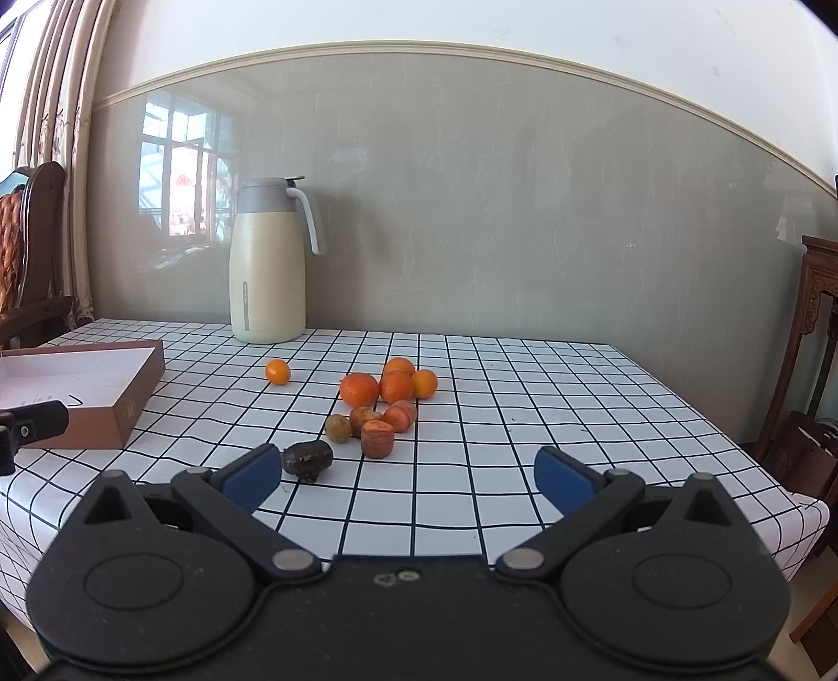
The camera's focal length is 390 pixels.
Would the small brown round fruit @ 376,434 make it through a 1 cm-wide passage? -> No.
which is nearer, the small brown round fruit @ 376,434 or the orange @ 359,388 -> The small brown round fruit.
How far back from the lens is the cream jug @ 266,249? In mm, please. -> 571 mm.
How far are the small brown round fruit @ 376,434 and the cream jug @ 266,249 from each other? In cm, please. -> 38.6 cm.
